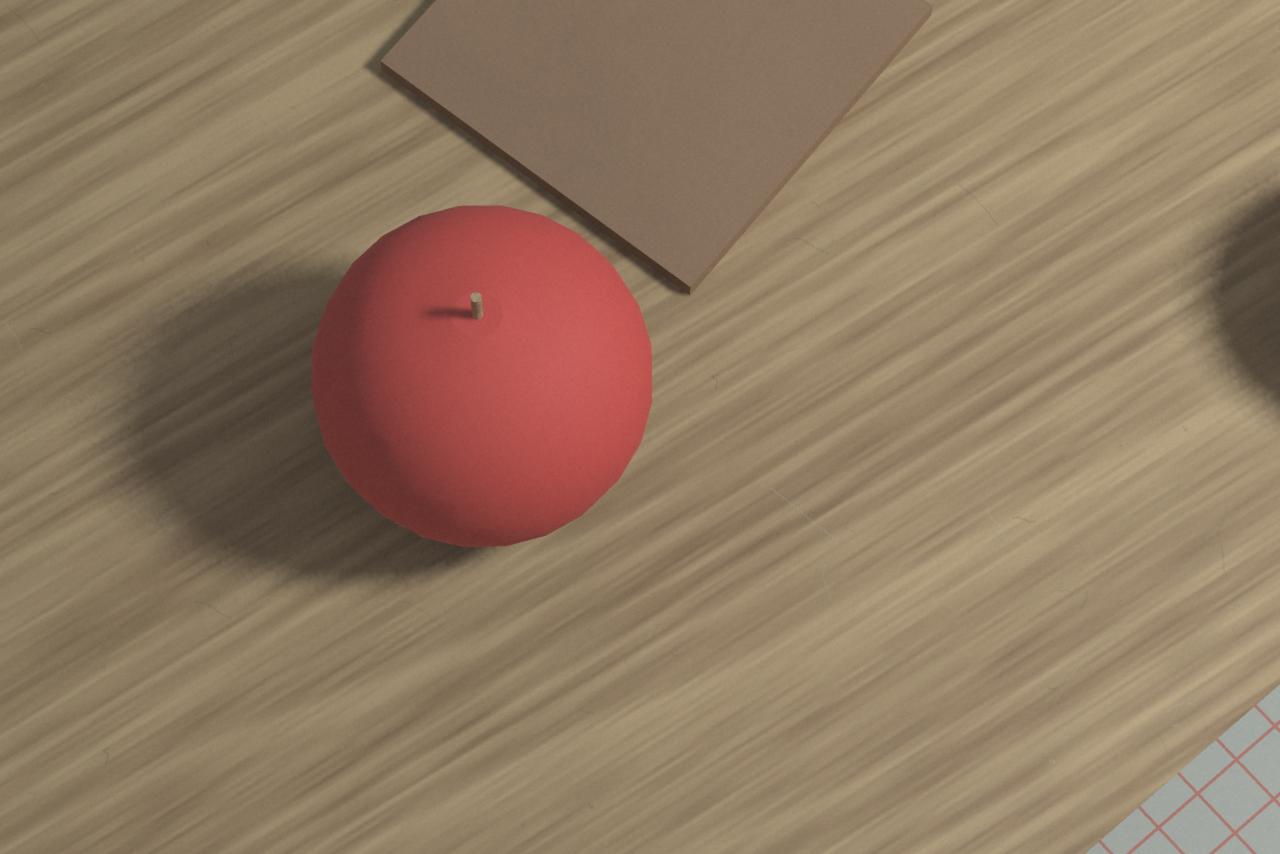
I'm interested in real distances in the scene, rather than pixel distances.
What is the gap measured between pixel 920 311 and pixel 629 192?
3.10 inches

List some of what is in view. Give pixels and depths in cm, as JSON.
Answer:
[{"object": "tile", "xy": [654, 102], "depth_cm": 102.4}]

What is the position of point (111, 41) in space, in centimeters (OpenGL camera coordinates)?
(-13.5, 9.9, -103.5)

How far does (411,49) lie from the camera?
102.9 cm

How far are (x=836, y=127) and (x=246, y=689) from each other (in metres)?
0.208

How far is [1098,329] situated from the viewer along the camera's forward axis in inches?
39.66

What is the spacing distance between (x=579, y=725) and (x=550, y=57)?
176 millimetres

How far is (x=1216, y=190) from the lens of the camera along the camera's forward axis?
1.021 metres

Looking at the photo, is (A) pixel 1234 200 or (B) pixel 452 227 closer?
(B) pixel 452 227

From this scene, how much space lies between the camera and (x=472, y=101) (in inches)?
40.29

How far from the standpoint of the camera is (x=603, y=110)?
1023mm

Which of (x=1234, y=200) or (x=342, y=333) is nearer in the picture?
(x=342, y=333)

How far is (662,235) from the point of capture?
1010 millimetres

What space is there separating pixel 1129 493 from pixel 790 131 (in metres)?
0.126

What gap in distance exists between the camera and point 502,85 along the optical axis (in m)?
1.025

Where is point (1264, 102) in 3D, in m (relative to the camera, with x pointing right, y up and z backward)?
(0.159, 0.083, -1.031)

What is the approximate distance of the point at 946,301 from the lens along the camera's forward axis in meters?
1.010
